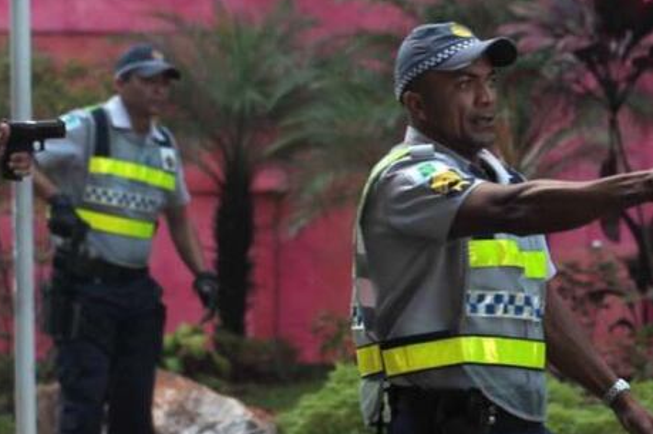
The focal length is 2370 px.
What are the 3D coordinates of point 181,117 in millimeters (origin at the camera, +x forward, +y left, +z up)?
(15174, 929, 638)

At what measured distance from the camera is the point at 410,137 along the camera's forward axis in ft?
19.3

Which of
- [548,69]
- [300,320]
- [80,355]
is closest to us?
[80,355]

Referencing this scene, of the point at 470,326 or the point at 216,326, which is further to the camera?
the point at 216,326

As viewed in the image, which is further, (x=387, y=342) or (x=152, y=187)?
(x=152, y=187)

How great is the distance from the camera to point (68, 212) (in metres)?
9.80

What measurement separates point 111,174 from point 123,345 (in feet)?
2.42

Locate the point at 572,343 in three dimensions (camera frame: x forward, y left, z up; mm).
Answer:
(6151, -634, -326)

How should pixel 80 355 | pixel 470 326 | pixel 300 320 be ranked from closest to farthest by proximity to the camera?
pixel 470 326
pixel 80 355
pixel 300 320

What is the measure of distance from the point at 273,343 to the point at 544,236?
933 centimetres

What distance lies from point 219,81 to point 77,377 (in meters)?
5.18

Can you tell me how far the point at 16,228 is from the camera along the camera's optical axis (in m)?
8.25

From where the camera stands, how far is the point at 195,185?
53.4ft

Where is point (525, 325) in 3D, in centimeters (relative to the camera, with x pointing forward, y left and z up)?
(576, -48, -26)

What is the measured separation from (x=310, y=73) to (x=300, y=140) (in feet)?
1.42

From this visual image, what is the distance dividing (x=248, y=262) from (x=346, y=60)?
1614mm

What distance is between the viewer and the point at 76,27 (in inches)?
666

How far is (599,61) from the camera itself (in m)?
13.3

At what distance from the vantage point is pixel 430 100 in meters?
5.84

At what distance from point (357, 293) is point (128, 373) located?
4.44 metres

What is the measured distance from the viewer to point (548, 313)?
243 inches

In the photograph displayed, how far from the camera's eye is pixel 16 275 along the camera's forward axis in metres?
8.39
